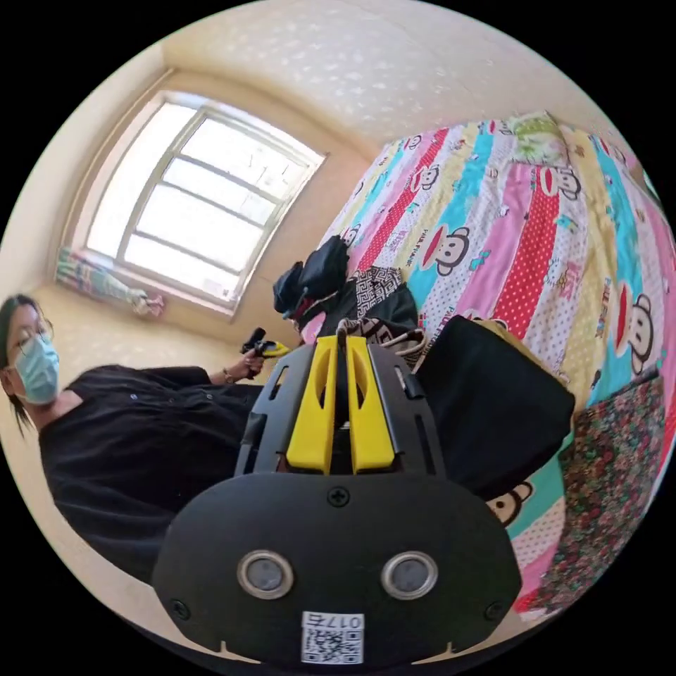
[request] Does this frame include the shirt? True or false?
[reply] True.
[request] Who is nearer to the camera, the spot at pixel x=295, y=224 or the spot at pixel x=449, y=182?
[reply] The spot at pixel x=449, y=182.
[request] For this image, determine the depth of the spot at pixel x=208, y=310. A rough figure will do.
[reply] 1.78 meters.
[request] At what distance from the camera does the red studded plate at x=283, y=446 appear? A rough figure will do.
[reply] Red studded plate not found.
